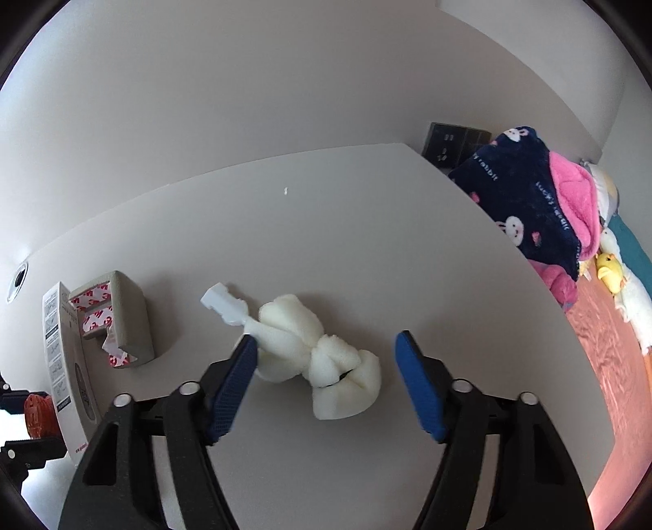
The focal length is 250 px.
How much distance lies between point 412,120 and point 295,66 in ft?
0.605

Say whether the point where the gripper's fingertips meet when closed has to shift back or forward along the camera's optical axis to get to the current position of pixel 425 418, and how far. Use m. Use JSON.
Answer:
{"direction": "back", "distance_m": 0.059}

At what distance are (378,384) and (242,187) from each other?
20.4cm

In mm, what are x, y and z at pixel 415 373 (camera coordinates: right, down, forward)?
(34, 38, 87)

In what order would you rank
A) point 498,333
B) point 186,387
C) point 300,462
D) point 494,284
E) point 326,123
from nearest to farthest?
point 186,387 → point 300,462 → point 498,333 → point 494,284 → point 326,123

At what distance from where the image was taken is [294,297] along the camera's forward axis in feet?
0.432

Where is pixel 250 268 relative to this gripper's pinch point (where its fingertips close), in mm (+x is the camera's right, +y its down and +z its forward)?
(-53, -41, 38)

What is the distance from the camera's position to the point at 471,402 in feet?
0.200

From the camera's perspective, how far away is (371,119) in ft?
0.871

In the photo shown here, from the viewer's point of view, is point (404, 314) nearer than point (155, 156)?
Yes

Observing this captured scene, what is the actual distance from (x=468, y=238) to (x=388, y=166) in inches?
4.94

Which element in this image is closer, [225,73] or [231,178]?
[225,73]

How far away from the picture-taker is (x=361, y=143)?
11.49 inches

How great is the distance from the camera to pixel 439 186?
0.252 meters

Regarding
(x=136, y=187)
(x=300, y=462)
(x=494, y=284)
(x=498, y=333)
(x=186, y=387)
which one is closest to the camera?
(x=186, y=387)

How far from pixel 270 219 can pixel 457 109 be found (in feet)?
1.132

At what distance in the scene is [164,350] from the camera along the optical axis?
0.414ft

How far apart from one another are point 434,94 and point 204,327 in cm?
38.2

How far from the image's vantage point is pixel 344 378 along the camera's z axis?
11.3 cm

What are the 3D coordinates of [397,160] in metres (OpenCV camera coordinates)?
(0.088, -0.140, 0.276)

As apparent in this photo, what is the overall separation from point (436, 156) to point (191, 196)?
0.361m

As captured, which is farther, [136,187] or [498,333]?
[136,187]

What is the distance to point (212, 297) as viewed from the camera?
138 millimetres

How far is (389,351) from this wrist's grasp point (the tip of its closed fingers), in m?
0.039

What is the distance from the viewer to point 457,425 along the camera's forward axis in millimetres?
53

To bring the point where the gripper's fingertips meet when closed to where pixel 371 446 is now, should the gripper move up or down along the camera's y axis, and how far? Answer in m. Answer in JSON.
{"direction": "down", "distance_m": 0.053}

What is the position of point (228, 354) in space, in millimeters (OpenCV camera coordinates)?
(-56, 46, 131)
